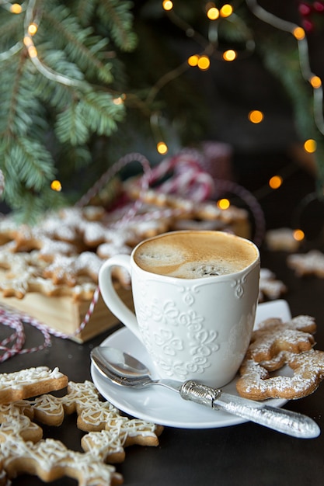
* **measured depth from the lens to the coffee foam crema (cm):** 60.1
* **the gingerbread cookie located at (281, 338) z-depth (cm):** 61.5
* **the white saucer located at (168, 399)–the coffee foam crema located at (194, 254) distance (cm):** 9.6
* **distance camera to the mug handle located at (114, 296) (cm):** 62.7
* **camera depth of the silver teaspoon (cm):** 55.8
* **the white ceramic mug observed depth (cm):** 55.4
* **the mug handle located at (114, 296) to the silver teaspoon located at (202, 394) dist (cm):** 10.5
